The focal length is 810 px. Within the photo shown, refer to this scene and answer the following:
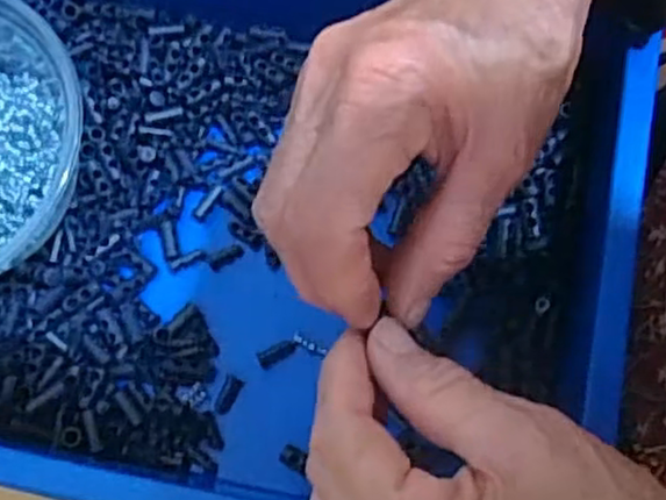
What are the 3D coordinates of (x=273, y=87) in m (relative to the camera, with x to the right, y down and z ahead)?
(-0.029, -0.079, 0.396)

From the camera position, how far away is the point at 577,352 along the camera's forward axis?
346mm

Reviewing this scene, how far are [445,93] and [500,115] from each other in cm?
2.2

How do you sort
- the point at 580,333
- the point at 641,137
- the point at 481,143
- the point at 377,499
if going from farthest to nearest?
1. the point at 580,333
2. the point at 641,137
3. the point at 481,143
4. the point at 377,499

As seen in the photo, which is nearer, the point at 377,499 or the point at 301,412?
the point at 377,499

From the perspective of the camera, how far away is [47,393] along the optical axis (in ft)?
1.142

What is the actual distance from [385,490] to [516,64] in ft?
0.401

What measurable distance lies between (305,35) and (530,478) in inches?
10.45

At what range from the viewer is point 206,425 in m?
0.357

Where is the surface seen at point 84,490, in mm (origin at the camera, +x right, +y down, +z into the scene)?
(-89, 86, 295)

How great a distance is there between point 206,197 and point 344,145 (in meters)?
0.184

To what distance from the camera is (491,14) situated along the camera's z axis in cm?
23.0

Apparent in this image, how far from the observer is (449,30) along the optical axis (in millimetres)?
222

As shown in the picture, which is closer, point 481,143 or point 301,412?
point 481,143

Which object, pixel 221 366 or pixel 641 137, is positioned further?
pixel 221 366

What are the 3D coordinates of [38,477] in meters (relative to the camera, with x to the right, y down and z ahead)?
(-0.105, 0.081, 0.296)

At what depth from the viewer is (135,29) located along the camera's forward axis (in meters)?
0.398

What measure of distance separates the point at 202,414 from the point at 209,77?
0.159 m

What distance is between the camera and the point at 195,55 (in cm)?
40.0

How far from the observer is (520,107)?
0.232 metres

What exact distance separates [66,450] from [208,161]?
0.477 feet

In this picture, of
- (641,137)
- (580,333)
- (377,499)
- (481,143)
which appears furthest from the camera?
(580,333)

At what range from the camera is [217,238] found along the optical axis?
1.260 feet
